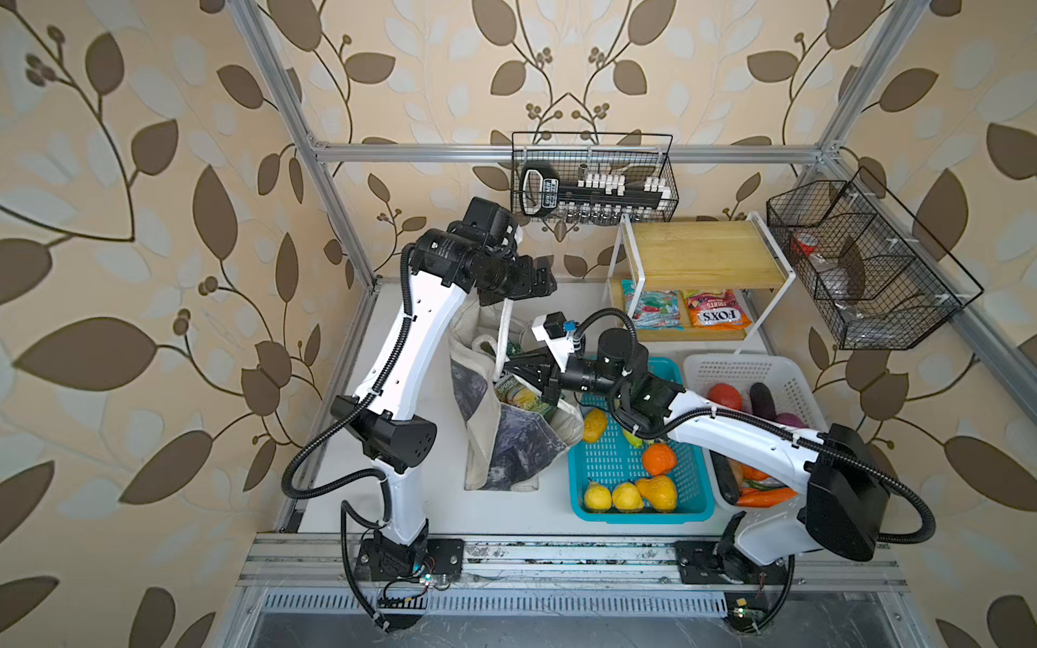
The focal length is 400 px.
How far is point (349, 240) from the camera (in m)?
1.134
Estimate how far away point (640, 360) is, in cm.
55.5
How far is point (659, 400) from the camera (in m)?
0.583
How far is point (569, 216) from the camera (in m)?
0.892
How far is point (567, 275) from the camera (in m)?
1.256
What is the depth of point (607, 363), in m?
0.570
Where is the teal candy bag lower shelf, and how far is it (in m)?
(654, 310), 0.910 m
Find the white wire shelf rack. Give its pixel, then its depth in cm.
(674, 276), 77.6 cm
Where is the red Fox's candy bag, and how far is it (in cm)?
(708, 308), 91.4 cm
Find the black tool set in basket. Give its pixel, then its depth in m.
(596, 199), 0.852 m
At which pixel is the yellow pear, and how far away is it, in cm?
(661, 491), 78.1 cm
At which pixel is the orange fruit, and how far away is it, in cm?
(659, 459), 82.1 cm
